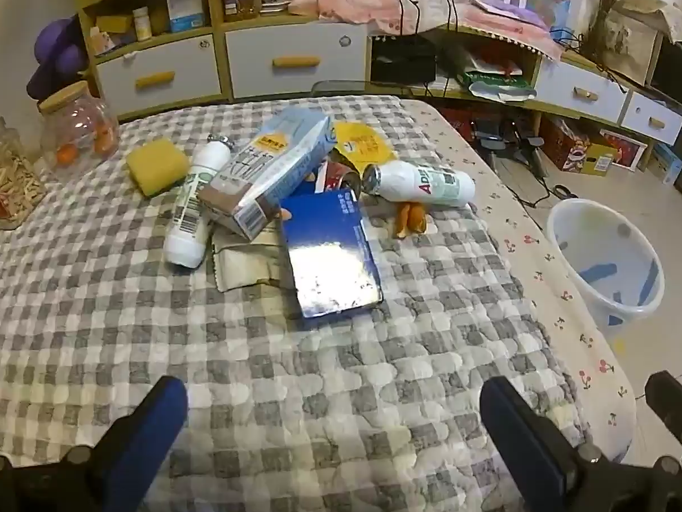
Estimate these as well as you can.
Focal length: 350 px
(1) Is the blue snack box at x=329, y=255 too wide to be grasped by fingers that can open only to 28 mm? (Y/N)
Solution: Y
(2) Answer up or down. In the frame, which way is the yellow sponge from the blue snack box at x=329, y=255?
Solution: up
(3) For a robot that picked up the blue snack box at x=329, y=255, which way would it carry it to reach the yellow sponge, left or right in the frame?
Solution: left
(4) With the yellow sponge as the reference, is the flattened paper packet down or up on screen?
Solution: down
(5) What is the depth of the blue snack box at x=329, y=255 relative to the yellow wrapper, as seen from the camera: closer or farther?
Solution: closer
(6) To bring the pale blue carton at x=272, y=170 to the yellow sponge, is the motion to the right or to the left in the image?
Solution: left
